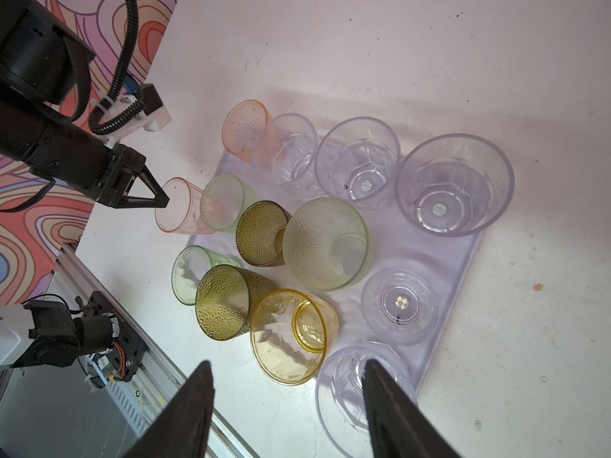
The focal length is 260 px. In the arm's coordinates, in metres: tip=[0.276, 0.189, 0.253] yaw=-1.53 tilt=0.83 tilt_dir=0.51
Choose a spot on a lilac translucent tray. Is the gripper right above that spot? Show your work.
Lilac translucent tray: at (437, 258)
Spot straight below the gripper: (369, 322)
Offset right in the image ~ 0.077 m
Offset up in the image ~ 0.065 m
Image right, in the arm's axes = (cos(yaw), sin(yaw)) = (cos(-1.53), sin(-1.53)) = (0.041, -0.999)
Image up, in the arm's axes = (-sin(yaw), cos(yaw)) = (0.999, 0.041)
Move = offset right * image right + offset up * image up = 0.077 * (0.041, -0.999) + 0.065 * (0.999, 0.041) = (0.068, -0.074) m
New position = tip + move = (0.276, 0.189) + (0.068, -0.074) = (0.344, 0.115) m
Distance to move = sqrt(0.068**2 + (-0.074)**2) = 0.100 m
Lined up (within 0.02 m)? 0.100 >= 0.02, so no
